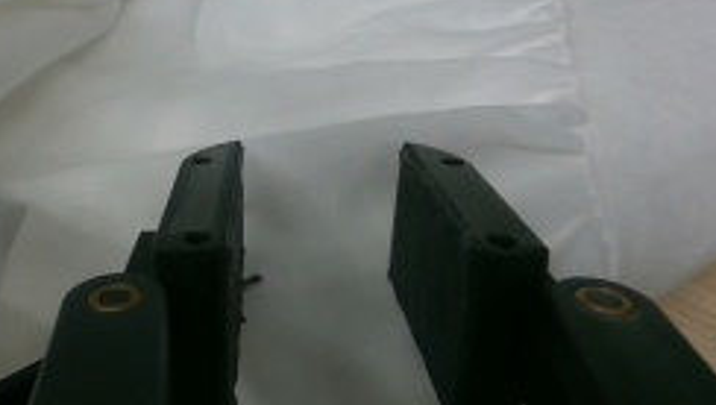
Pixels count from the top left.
Query: Could you estimate how far the point at 247,353 is from the camera?
A. 226 mm B. 108 mm C. 476 mm D. 1001 mm
Result: B. 108 mm
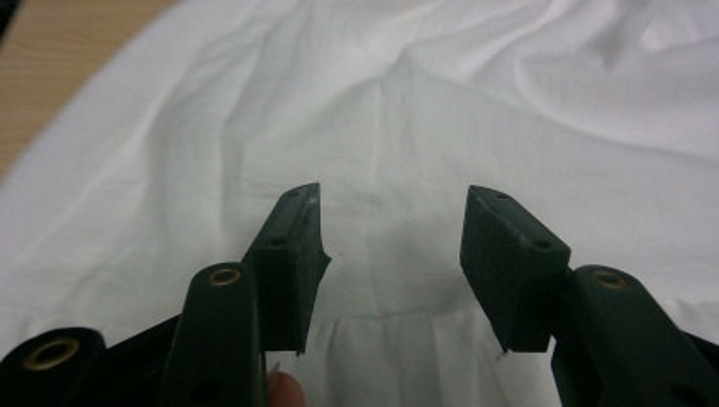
Query: Could you estimate how far the point at 46,324 is from the camera?
A. 59 mm B. 117 mm C. 462 mm D. 232 mm
Result: B. 117 mm
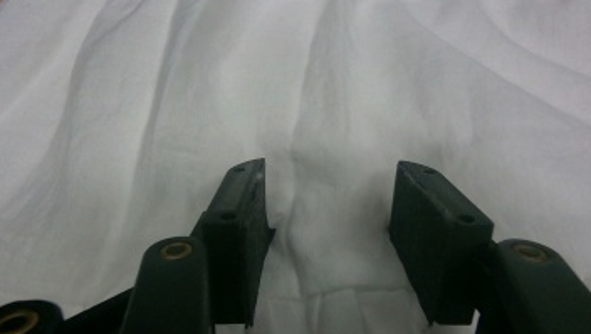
Query: Could you estimate how far the point at 76,183 is from the camera?
A. 224 mm B. 125 mm
Result: B. 125 mm
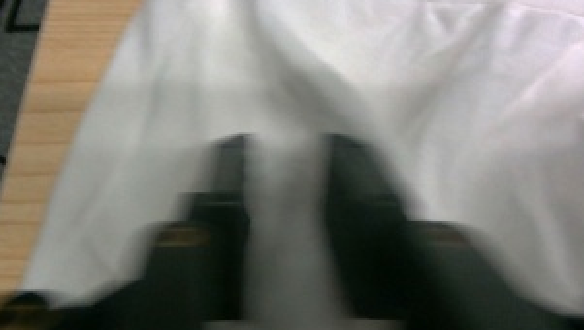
Query: Could you estimate how far the point at 288,127 is from the camera?
A. 75 mm B. 53 mm C. 107 mm
Result: C. 107 mm
